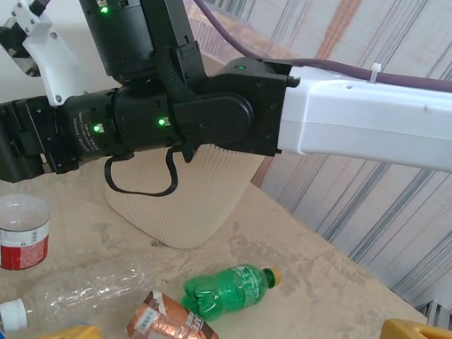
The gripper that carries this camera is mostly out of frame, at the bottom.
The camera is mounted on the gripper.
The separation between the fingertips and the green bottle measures 38.0 centimeters.
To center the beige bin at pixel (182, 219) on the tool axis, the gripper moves 8.2 centimeters left and 16.4 centimeters down.
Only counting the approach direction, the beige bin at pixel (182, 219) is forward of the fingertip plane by 38.4 centimeters.
